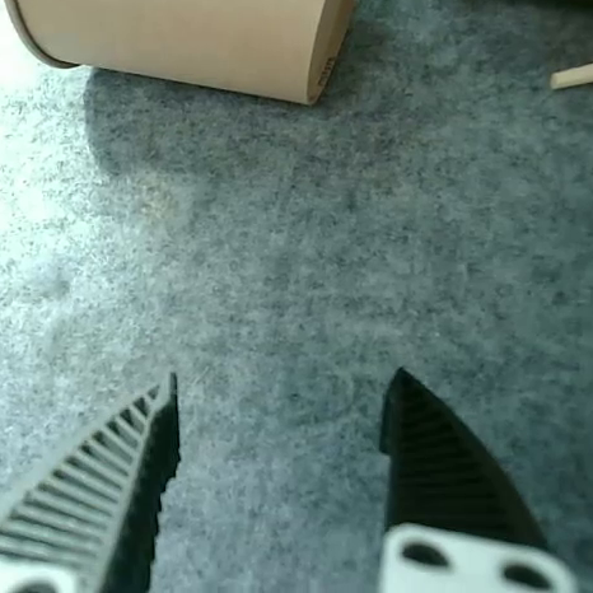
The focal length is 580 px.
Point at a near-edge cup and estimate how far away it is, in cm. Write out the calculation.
Pixel: (177, 33)
Opposite edges: (24, 43), (341, 43)
Apparent span = 341 - 24 = 317 px
Physical span ~ 8.9 cm
Distance = focal length * physical span / apparent span = 580 * 8.9 / 317 = 16.3 cm
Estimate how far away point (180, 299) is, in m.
0.164
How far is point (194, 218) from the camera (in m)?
0.168
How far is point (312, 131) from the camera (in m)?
0.161
